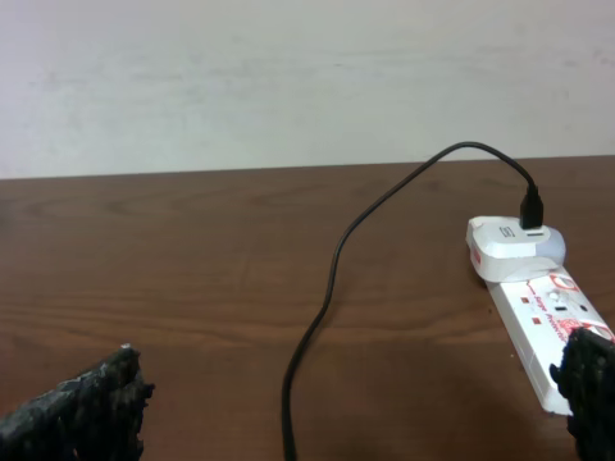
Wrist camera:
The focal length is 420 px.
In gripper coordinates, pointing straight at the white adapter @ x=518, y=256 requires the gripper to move down.
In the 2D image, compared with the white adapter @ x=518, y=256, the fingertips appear lower.
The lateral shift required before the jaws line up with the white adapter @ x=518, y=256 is 0.138 metres to the right.
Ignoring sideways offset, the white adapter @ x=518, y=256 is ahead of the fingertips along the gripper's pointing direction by 0.214 metres.
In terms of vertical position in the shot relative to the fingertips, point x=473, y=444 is further down.
